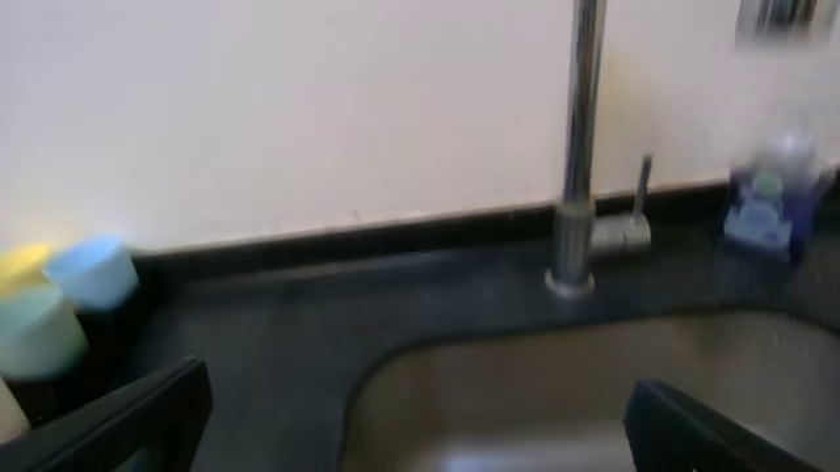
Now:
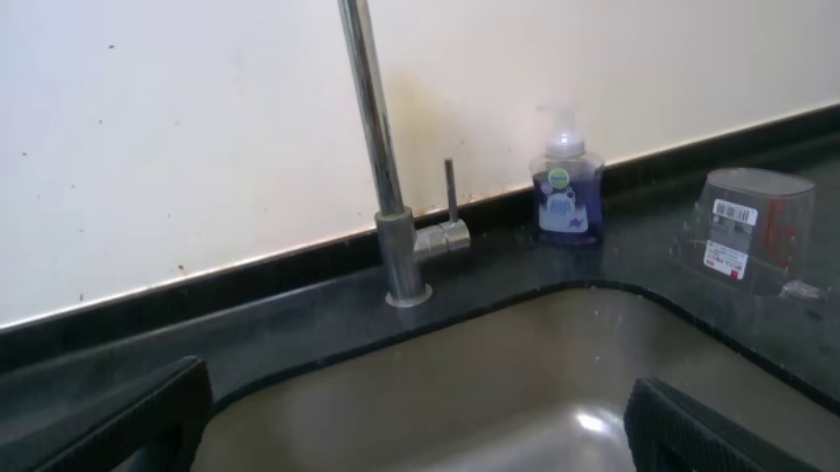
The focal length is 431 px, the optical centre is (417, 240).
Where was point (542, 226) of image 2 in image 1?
[727, 229]
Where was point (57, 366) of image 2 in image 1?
[255, 281]
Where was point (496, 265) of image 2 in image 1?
[665, 264]
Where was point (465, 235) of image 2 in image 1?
[646, 235]
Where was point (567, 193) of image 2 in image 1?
[773, 203]
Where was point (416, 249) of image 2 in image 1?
[593, 244]
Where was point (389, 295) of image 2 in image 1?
[549, 275]
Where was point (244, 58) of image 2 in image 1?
[447, 19]
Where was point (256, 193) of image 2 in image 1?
[433, 155]
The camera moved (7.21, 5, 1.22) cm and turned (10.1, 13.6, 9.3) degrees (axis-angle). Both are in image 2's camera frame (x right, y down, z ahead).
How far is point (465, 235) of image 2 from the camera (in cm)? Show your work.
Same point in image 1: (646, 235)
Lens distortion: small
Corrected for the turn = (646, 235) rotated by (-10.1, -13.6, -9.3) degrees = (531, 282)
Disparity in x = 531 - 465 = 66 px
Pixels from centre = 531 - 417 = 114 px
Depth = (focal length * move right - pixels from centre * move ahead) / disparity = (431 * 7.21 - 114 * 1.22) / 66 = (3107.51 - 139.08) / 66 = 2968.43 / 66 = 45.0 cm
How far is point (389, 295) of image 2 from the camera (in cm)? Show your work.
Same point in image 1: (549, 275)
Lens distortion: small
Corrected for the turn = (549, 275) rotated by (-10.1, -13.6, -9.3) degrees = (455, 337)
Disparity in x = 455 - 389 = 66 px
Pixels from centre = 455 - 417 = 38 px
Depth = (focal length * move right - pixels from centre * move ahead) / disparity = (431 * 7.21 - 38 * 1.22) / 66 = (3107.51 - 46.36) / 66 = 3061.15 / 66 = 46.4 cm
